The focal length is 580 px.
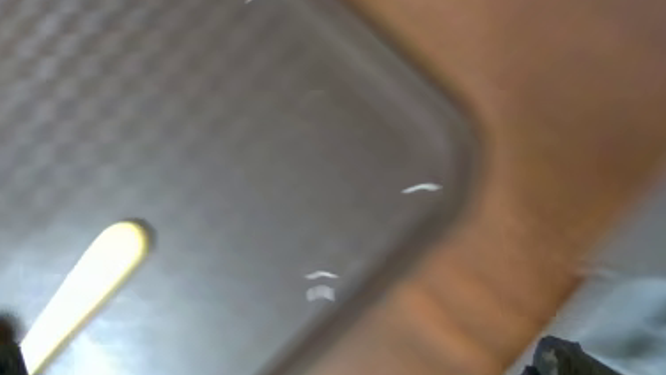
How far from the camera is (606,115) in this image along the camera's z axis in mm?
304

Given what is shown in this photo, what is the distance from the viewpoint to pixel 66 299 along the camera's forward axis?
30.1 centimetres

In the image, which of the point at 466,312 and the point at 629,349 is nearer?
the point at 629,349

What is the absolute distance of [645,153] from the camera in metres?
0.302

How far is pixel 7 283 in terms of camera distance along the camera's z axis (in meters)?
0.304

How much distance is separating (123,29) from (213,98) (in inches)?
2.64

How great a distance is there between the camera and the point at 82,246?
0.998 ft

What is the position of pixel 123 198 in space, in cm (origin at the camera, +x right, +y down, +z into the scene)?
(-11.6, 0.6, 30.6)

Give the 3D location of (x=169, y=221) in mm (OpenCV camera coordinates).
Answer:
(-89, 19, 304)

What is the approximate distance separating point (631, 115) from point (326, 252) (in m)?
0.167

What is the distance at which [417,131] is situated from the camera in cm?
30.3

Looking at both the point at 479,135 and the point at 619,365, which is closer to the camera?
the point at 619,365

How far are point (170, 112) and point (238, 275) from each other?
0.315 feet

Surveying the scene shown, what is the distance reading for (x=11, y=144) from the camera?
12.18 inches

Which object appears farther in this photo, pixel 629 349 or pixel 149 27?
pixel 149 27

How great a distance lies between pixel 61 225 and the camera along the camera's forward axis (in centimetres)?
30.6

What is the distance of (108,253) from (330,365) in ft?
0.431

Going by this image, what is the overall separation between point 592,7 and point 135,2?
243 millimetres

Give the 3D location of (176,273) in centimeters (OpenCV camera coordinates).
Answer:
(-8.5, 4.6, 30.2)

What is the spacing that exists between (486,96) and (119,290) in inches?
8.66

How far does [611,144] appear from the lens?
0.994 ft
